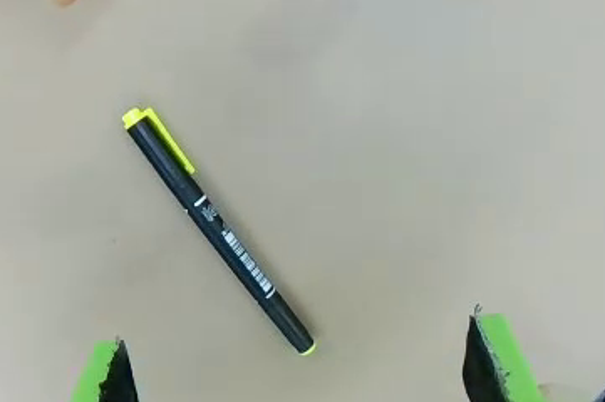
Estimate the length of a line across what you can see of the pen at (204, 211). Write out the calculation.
Physical size: about 13.4 cm
Opposite edges: (131, 109), (307, 354)
Size in the image = sqrt((307 - 131)^2 + (354 - 109)^2) = 302 px
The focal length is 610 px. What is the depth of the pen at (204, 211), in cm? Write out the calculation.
Depth = focal length * physical size / size in the image = 610 * 13.4 / 302 = 27.1 cm
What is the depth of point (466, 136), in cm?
25.3
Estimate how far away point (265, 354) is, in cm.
27.4
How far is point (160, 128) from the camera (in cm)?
25.3
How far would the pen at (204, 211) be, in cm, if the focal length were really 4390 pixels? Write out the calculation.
Depth = focal length * physical size / size in the image = 4390 * 13.4 / 302 = 194.8 cm
